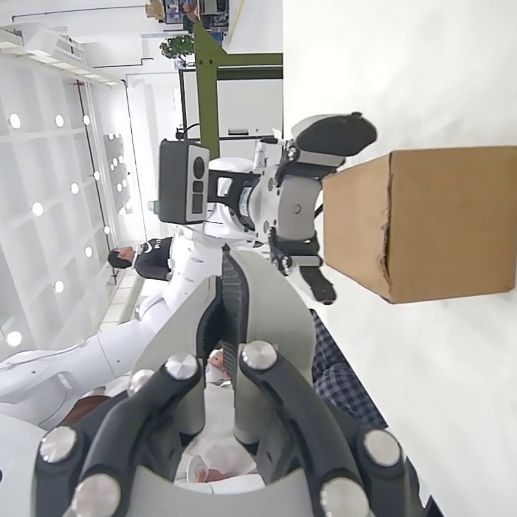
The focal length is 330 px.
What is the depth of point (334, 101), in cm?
41.1
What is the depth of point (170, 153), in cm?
26.1
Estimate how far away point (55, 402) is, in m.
0.56
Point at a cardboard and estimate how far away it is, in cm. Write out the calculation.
Location: (413, 224)
Edges: (421, 150), (427, 300)
Size in pixels = √((427 − 421)² + (300 − 150)²) = 150 px
Real size ≈ 8.2 cm
Distance = focal length × real size ÷ size in pixels = 330 × 8.2 ÷ 150 = 18.0 cm
